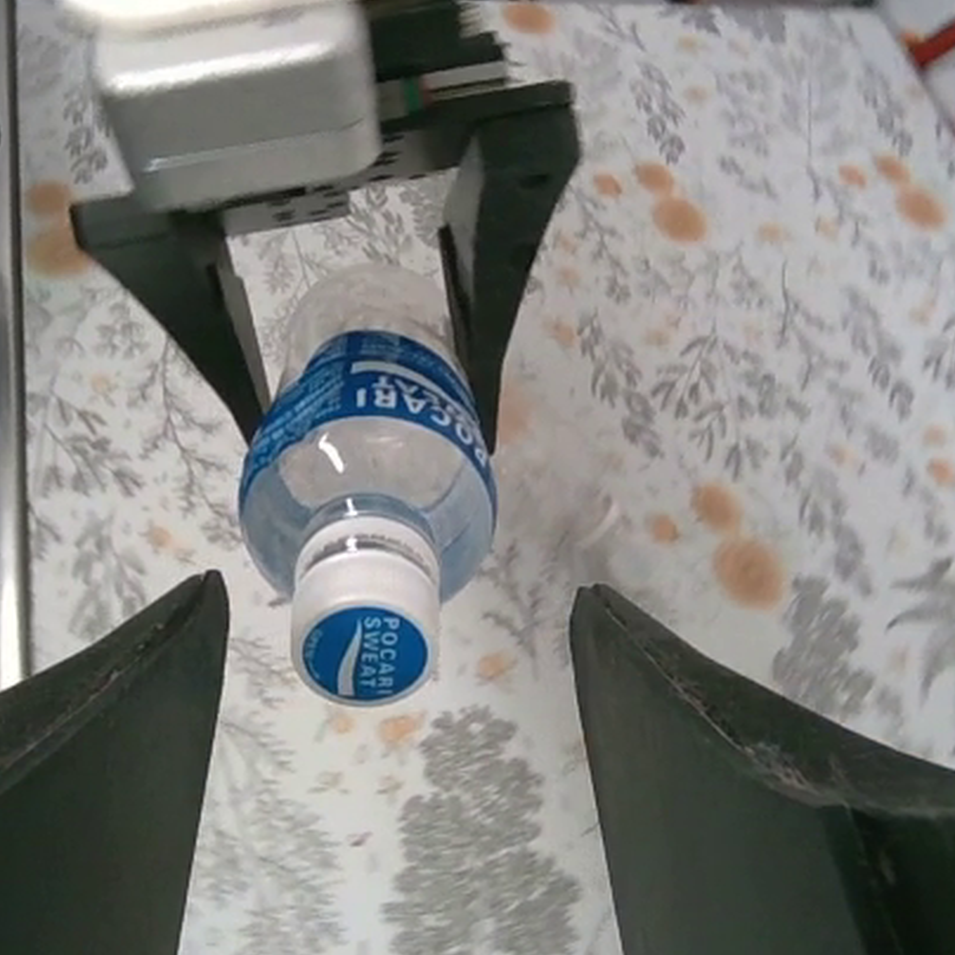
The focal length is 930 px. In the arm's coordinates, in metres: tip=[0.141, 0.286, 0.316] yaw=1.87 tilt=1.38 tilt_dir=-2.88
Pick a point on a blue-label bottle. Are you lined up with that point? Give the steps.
Blue-label bottle: at (369, 452)
Spot straight below the gripper: (365, 674)
Error right in the picture ≈ 0.000 m
Error up in the picture ≈ 0.051 m
Picture right, in the arm's axes = (cos(yaw), sin(yaw)) = (cos(1.87), sin(1.87)) = (-0.295, 0.956)
Picture up, in the arm's axes = (-sin(yaw), cos(yaw)) = (-0.956, -0.295)
Move = error right · picture right + error up · picture up = 0.000 · (-0.295, 0.956) + 0.051 · (-0.956, -0.295) = (-0.049, -0.015) m
Goal = tip + move = (0.141, 0.286) + (-0.049, -0.015) = (0.092, 0.271) m
Length of the move = √((-0.049)² + (-0.015)²) = 0.051 m
Lined up (within 0.02 m)? 0.051 ≥ 0.02, so no
